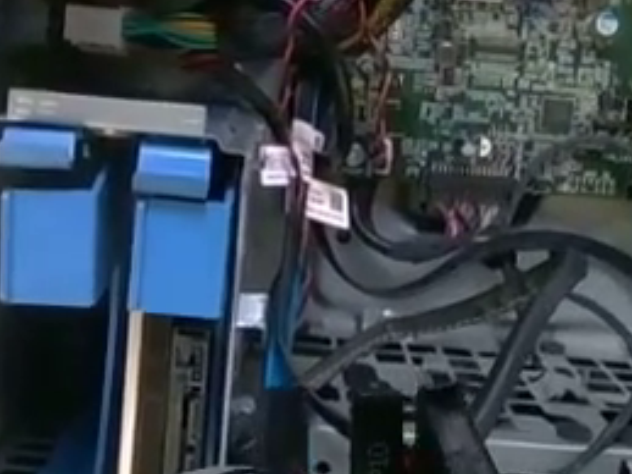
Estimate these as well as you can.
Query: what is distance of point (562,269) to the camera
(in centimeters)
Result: Somewhere near 36.8 cm.
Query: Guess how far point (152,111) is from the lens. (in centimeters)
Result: Maybe 21.1 cm.
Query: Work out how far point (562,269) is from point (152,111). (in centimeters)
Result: ~20.7 cm
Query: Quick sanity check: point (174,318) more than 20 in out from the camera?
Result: no
